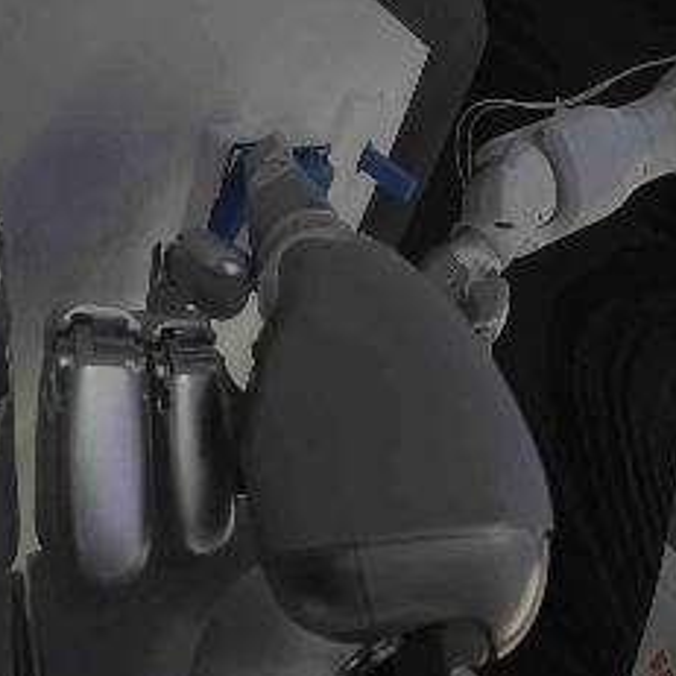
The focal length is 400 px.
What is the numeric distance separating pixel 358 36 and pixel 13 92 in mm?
211

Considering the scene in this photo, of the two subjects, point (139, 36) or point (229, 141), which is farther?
point (229, 141)

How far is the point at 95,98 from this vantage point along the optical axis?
9.6 cm

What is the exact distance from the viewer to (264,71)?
164mm

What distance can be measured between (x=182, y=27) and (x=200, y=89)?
0.02m

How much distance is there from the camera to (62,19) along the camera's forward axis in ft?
0.24

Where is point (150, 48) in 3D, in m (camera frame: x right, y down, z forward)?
(-0.058, -0.077, 0.105)

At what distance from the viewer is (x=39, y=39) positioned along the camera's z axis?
0.07 m

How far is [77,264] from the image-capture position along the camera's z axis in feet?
0.40

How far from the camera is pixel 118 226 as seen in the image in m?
0.13

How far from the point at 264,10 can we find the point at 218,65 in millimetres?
32

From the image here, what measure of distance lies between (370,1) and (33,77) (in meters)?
0.21

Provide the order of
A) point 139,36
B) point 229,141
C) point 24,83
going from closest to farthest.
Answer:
point 24,83 → point 139,36 → point 229,141

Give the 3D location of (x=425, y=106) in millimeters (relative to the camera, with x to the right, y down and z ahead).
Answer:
(117, -220, 455)

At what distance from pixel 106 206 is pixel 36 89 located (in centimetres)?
4.8

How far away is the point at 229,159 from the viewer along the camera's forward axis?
0.537ft

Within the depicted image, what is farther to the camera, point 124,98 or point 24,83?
point 124,98

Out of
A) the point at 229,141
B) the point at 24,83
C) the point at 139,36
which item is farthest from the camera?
the point at 229,141

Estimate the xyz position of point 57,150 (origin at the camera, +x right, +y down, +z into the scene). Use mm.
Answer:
(-83, -45, 92)

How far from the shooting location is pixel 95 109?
0.320 feet

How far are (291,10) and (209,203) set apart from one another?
84 millimetres

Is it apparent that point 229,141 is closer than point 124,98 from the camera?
No

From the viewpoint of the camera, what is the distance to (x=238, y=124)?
0.540 feet
